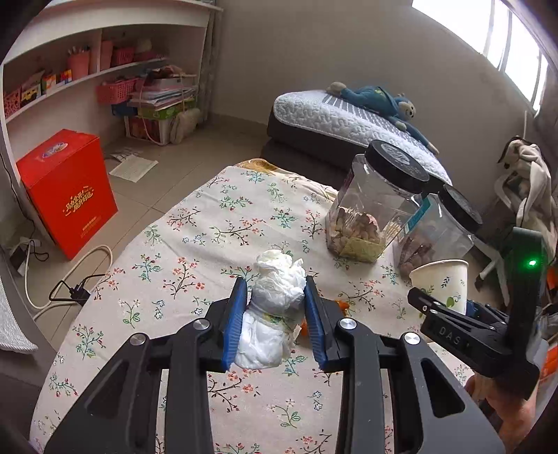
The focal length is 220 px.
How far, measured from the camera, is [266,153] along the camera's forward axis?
23.39 inches

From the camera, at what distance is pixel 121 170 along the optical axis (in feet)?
2.432

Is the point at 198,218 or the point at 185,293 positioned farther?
the point at 198,218

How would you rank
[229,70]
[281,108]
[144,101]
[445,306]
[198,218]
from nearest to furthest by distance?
[445,306] < [198,218] < [281,108] < [144,101] < [229,70]

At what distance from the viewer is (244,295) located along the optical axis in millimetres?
107

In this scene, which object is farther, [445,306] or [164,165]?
[164,165]

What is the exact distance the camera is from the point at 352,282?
0.286 meters

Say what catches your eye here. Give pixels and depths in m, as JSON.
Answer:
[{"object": "floral tablecloth", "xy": [209, 227], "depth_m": 0.303}, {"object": "crumpled white tissue", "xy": [276, 297], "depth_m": 0.106}]

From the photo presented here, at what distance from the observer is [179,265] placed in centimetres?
25.1

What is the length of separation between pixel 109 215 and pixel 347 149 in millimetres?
755

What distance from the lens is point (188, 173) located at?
2.654ft

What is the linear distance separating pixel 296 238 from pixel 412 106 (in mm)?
784

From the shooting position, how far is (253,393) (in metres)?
0.171

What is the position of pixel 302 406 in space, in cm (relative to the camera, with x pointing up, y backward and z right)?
(-18.2, -16.8, 2.9)

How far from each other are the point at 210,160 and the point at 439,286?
942mm

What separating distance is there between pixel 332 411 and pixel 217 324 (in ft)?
0.653

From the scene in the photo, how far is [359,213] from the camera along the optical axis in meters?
0.265

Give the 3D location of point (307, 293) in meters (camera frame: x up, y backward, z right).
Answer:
(-0.031, -0.104, 0.016)
